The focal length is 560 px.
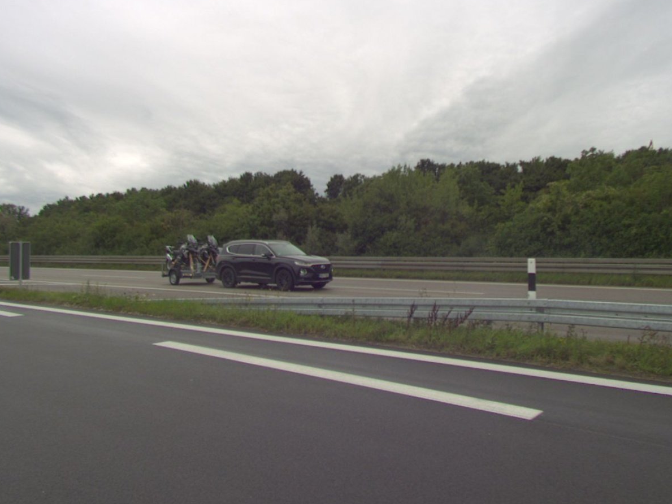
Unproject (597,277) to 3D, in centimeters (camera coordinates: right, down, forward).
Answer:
(924, 85, 1975)

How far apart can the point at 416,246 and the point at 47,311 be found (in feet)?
57.3

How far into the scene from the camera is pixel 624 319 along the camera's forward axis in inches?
270

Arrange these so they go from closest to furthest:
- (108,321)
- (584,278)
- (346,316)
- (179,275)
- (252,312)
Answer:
(346,316) → (252,312) → (108,321) → (584,278) → (179,275)

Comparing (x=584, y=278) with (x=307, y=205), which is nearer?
(x=584, y=278)

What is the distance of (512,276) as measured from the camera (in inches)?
843

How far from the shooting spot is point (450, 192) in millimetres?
31219

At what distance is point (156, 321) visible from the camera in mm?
11773

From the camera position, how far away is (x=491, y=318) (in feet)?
25.9

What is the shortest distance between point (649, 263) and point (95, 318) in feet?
56.3

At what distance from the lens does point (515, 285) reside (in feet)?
65.7

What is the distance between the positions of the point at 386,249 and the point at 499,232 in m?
6.34

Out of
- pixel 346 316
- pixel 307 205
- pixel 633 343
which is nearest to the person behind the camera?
pixel 633 343

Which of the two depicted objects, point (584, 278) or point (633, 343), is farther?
point (584, 278)

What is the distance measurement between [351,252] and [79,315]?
17650 mm

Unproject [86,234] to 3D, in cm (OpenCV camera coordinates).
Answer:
(-2200, -149, 5008)

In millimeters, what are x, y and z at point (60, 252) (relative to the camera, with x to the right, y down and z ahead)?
(-24048, 74, 49620)

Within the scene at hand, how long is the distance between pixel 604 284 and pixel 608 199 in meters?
5.58

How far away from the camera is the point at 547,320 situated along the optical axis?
7.42m

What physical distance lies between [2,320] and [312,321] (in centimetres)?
725

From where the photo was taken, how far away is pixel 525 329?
771 centimetres

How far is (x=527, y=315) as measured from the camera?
25.0ft

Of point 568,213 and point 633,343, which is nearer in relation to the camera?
point 633,343
